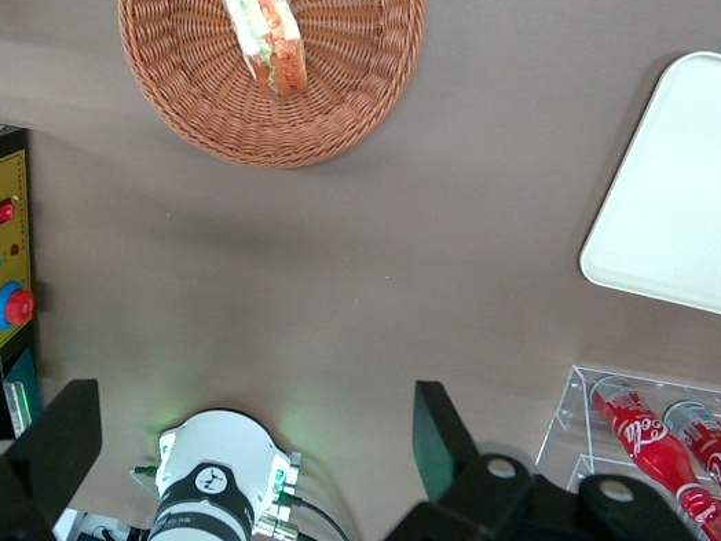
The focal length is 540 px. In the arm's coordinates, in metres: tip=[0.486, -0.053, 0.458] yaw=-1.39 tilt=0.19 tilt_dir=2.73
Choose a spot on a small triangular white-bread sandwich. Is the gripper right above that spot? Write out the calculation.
Small triangular white-bread sandwich: at (256, 0)
Where the gripper would land: (329, 142)
Error right in the picture ≈ -0.061 m
Error up in the picture ≈ 0.134 m
Picture right, in the arm's axes = (cos(yaw), sin(yaw)) = (cos(-1.39), sin(-1.39)) = (0.180, -0.984)
Picture up, in the arm's axes = (-sin(yaw), cos(yaw)) = (0.984, 0.180)
Move = error right · picture right + error up · picture up = -0.061 · (0.180, -0.984) + 0.134 · (0.984, 0.180) = (0.121, 0.084) m
Goal = tip + move = (0.486, -0.053) + (0.121, 0.084) = (0.607, 0.031) m
Length of the move = √(0.121² + 0.084²) = 0.147 m
Lined up (within 0.02 m)? 0.147 ≥ 0.02, so no
